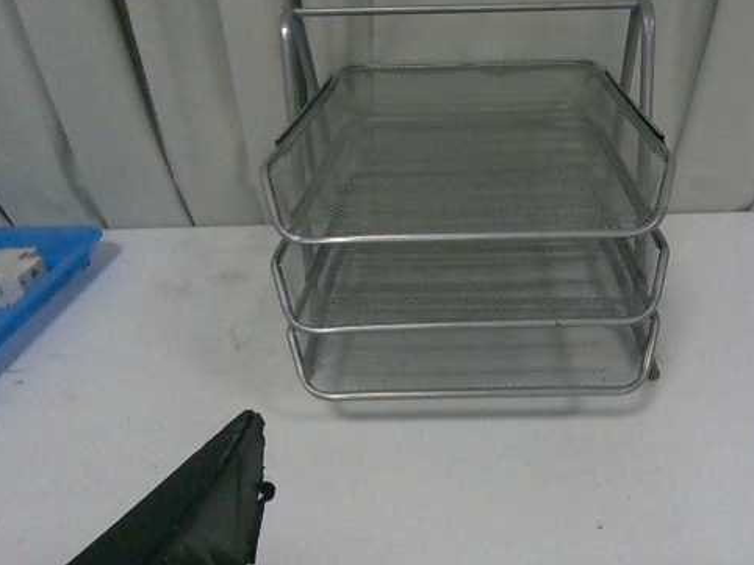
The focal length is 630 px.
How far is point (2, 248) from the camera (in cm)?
69.7
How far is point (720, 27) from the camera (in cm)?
60.9
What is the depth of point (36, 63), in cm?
62.2
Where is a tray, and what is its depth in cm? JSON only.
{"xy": [405, 125], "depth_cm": 67.6}
